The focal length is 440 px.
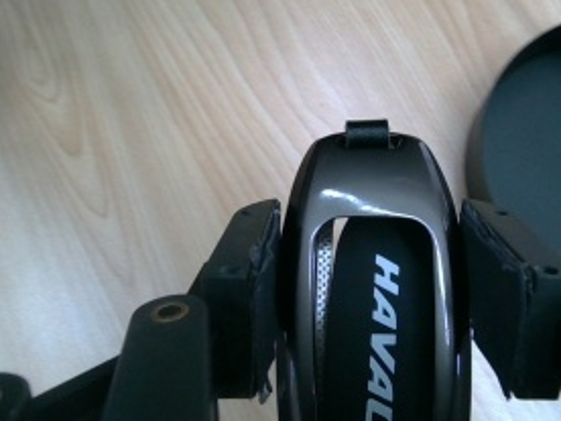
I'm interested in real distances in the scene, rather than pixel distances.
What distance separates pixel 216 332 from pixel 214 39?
0.729 feet

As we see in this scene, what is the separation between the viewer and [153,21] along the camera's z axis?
0.268 metres

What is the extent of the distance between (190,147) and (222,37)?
0.069 meters

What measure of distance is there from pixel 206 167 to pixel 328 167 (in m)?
0.158

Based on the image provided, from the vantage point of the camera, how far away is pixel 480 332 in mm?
81

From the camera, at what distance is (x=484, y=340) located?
0.079 meters

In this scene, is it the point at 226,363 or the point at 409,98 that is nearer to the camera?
the point at 226,363

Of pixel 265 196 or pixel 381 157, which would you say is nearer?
pixel 381 157

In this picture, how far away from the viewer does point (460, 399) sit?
0.260 feet

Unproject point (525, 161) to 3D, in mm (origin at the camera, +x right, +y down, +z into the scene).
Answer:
(128, -26, 217)

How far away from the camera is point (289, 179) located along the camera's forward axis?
0.767 feet

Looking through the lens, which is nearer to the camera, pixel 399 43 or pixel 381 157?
pixel 381 157

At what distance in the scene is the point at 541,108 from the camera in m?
0.222

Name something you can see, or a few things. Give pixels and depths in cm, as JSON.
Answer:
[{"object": "glossy black car key fob", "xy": [370, 291], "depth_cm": 8.2}]

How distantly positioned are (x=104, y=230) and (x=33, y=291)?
45 mm

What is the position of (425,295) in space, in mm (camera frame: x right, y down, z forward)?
(28, 16, 81)

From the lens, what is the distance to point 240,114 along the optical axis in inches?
9.70

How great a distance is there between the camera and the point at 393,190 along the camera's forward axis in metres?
0.087
